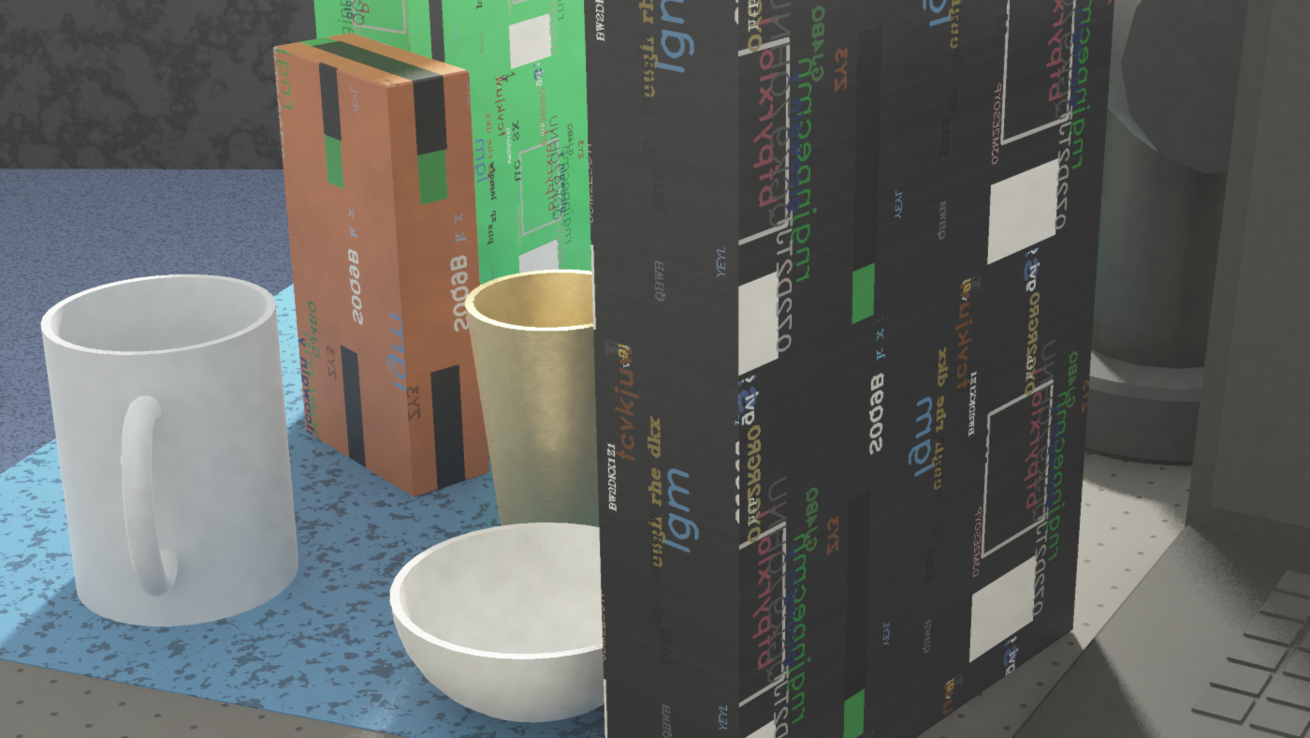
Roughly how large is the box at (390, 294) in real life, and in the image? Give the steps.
Real size ≈ 18.7 cm
Opposite edges: (369, 39), (408, 493)
Size in pixels = √((408 - 369)² + (493 - 39)²) = 456 px
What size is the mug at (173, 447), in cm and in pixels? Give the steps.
Real size ≈ 13.5 cm
Opposite edges: (154, 277), (194, 623)
Size in pixels = √((194 - 154)² + (623 - 277)²) = 348 px
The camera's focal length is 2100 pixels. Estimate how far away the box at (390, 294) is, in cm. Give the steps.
Distance = focal length · real size / size in pixels = 2100 · 18.7 / 456 = 86.1 cm
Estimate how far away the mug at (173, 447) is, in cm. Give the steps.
Distance = focal length · real size / size in pixels = 2100 · 13.5 / 348 = 81.5 cm
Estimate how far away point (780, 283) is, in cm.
57.6
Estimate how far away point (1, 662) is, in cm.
74.8
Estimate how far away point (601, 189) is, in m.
0.587
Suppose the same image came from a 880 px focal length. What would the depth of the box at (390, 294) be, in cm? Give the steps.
Distance = focal length · real size / size in pixels = 880 · 18.7 / 456 = 36.1 cm
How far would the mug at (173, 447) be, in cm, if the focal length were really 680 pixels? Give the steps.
Distance = focal length · real size / size in pixels = 680 · 13.5 / 348 = 26.4 cm
